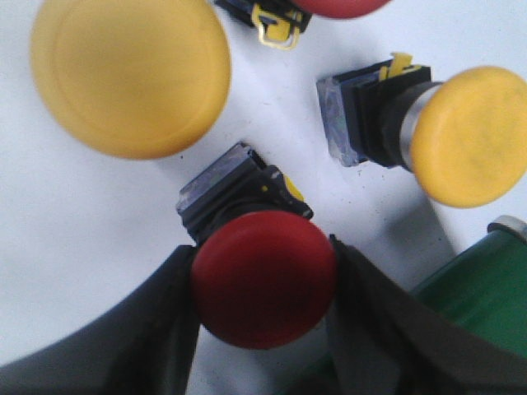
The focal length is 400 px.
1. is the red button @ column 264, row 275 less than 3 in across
yes
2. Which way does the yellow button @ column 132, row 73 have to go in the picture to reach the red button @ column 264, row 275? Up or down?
down
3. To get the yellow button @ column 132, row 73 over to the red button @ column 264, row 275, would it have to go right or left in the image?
right
